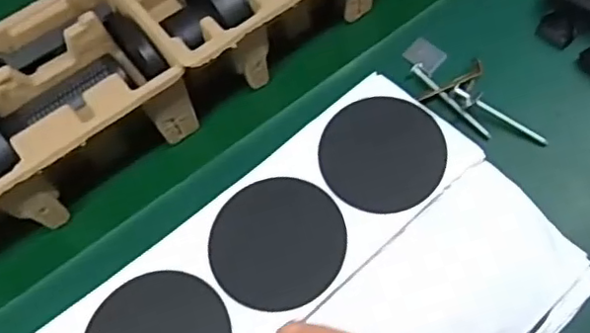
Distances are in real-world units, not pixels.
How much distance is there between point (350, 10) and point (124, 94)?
0.245 m

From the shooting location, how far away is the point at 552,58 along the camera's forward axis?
0.568 m

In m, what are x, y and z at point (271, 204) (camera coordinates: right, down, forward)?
(-0.015, 0.027, 0.449)

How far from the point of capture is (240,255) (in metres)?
0.438

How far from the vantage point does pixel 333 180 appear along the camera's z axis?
0.448 m

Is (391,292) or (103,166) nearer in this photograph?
(391,292)

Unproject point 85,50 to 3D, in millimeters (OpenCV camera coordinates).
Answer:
(-179, -102, 553)

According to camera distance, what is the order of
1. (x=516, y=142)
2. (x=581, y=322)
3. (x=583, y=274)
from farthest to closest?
1. (x=516, y=142)
2. (x=581, y=322)
3. (x=583, y=274)

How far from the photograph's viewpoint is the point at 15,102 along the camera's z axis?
0.548m

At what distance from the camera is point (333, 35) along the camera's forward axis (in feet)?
2.209

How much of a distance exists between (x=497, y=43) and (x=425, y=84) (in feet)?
0.275

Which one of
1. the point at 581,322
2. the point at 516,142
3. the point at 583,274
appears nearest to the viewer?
the point at 583,274

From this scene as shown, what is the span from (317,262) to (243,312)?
5.9cm

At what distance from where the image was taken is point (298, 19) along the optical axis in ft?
2.020

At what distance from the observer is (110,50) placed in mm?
562

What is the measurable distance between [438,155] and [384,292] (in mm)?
107

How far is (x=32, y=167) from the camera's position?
1.593 ft

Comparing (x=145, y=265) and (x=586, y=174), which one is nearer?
(x=145, y=265)

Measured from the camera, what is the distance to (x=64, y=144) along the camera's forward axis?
1.604 feet

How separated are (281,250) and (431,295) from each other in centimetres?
10.9

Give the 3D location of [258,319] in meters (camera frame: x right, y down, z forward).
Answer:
(-0.022, 0.101, 0.419)

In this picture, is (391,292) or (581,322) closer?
(391,292)

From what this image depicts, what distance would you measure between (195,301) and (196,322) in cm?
1.4
